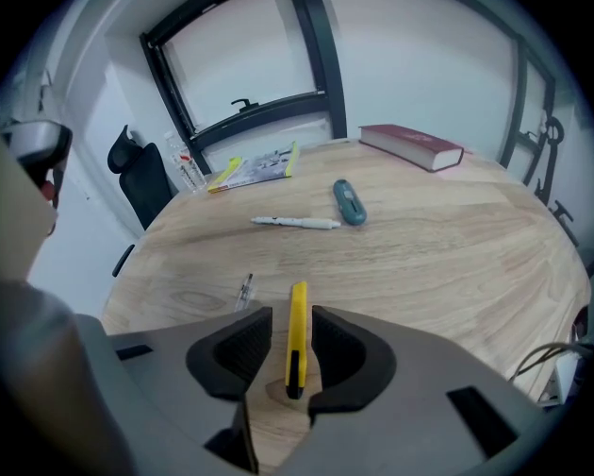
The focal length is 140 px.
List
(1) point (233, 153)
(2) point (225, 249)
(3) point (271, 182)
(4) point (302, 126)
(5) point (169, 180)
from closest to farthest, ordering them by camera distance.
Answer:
(2) point (225, 249) → (3) point (271, 182) → (5) point (169, 180) → (4) point (302, 126) → (1) point (233, 153)

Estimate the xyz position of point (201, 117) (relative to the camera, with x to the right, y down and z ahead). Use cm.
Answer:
(-61.0, -77.8, 63.5)

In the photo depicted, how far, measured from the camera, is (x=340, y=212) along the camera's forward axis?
209mm

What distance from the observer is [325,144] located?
17.94 inches

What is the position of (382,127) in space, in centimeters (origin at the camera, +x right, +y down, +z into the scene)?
(28.4, -36.3, 35.8)

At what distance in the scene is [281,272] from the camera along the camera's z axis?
0.537ft

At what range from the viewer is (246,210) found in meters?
0.269

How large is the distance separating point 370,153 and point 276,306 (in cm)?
42.9

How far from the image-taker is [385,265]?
0.140 m

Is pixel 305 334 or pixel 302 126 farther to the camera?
pixel 302 126

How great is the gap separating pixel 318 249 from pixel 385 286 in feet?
0.281

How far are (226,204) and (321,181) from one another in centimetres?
22.0

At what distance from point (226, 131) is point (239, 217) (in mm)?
813

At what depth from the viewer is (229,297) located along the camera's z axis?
0.153m

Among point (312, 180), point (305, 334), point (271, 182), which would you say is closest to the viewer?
point (305, 334)

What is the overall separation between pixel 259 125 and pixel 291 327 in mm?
947

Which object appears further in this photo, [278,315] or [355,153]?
[355,153]

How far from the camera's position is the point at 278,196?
0.274 meters

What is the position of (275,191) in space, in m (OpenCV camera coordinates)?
(-0.045, -0.100, 0.292)

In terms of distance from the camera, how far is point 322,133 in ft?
2.401

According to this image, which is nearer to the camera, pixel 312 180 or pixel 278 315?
pixel 278 315

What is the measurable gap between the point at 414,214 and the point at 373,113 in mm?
839

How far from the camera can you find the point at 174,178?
0.585m
